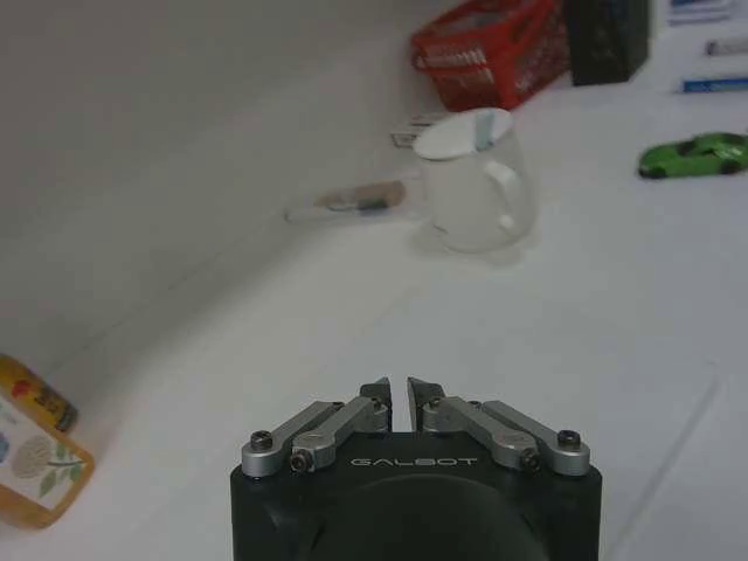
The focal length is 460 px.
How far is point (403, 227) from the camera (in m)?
0.480
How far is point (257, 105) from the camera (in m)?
0.567
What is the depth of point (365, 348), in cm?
35.1
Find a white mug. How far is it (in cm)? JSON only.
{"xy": [473, 179], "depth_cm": 36.0}
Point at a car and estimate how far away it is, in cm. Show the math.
Pixel: (692, 154)
Edge pixels: (691, 138), (694, 177)
Apparent span = √((694 - 691)² + (177 - 138)²) = 39 px
True span ≈ 3.3 cm
Distance from the camera = focal length × true span / apparent span = 460 × 3.3 / 39 = 38.9 cm
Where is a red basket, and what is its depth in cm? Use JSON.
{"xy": [497, 50], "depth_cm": 55.9}
